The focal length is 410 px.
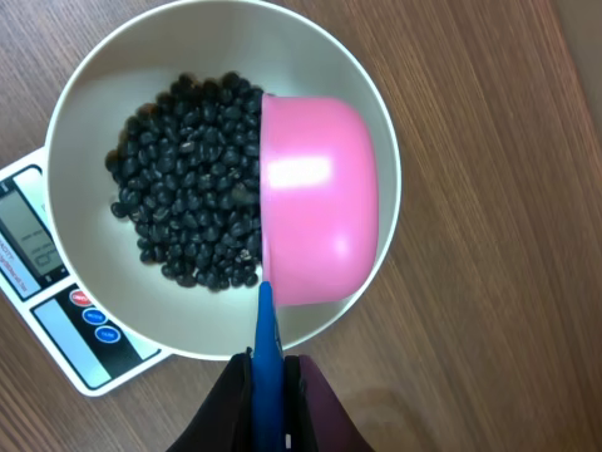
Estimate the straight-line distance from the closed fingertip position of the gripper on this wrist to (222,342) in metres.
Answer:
0.118

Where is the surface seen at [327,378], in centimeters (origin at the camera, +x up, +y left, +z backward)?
(-12.3, -2.1, -32.9)

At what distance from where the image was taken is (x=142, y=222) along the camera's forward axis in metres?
0.229

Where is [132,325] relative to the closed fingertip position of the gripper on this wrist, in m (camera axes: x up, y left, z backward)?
(-0.012, 0.072, -0.089)

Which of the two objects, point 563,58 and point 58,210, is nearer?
point 58,210

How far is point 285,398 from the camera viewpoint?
0.082 meters

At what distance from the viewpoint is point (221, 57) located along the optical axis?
0.218 meters

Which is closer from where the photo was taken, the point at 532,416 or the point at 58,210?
the point at 58,210

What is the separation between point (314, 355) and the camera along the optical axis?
1.058 ft

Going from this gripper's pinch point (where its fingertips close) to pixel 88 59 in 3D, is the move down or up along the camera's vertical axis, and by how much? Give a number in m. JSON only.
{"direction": "up", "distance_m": 0.103}

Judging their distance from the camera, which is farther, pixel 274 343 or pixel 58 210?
pixel 58 210

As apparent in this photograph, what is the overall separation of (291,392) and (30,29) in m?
0.278

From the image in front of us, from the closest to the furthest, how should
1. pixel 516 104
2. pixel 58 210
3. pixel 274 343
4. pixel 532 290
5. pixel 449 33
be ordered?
pixel 274 343, pixel 58 210, pixel 449 33, pixel 516 104, pixel 532 290

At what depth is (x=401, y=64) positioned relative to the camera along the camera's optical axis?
32.0 centimetres

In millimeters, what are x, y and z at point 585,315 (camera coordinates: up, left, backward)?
(-86, -271, -405)

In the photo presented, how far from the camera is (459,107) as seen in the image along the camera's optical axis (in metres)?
0.340

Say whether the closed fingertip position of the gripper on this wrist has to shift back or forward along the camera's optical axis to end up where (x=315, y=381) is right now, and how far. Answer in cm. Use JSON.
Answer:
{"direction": "back", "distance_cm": 1.7}

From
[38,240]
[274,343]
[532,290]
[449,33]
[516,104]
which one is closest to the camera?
[274,343]

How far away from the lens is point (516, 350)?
1.261 ft

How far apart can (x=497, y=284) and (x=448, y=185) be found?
0.103 m

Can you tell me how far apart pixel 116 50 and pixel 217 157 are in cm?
7.7

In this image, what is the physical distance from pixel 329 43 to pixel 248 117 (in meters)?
0.064

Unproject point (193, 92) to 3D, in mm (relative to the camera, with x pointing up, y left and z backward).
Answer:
(76, 62, -229)

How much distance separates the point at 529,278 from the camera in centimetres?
38.0

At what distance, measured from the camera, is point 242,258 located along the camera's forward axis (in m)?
0.243

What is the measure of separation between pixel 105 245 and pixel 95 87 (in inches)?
3.12

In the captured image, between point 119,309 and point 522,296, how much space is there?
346 mm
